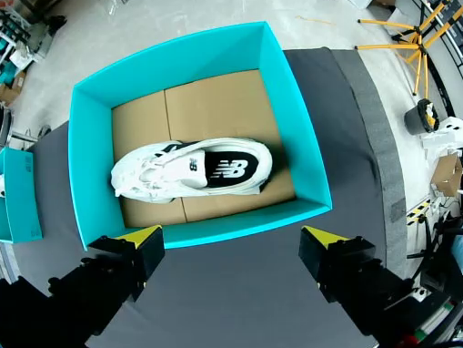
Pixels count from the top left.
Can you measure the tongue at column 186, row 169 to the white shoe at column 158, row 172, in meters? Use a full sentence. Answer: The straight-line distance between the tongue at column 186, row 169 and the white shoe at column 158, row 172 is 0.048 m.
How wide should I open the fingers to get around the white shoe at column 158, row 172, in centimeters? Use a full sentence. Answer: The white shoe at column 158, row 172 is roughly 7.6 cm across.
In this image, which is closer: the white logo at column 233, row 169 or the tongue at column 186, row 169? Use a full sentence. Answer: Of the white logo at column 233, row 169 and the tongue at column 186, row 169, the lower depth value goes to the tongue.
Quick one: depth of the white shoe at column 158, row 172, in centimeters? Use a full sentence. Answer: The white shoe at column 158, row 172 sits 27.1 cm from the camera.
